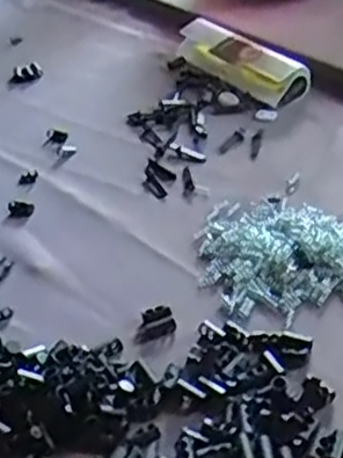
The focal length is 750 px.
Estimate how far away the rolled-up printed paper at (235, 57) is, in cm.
72.1
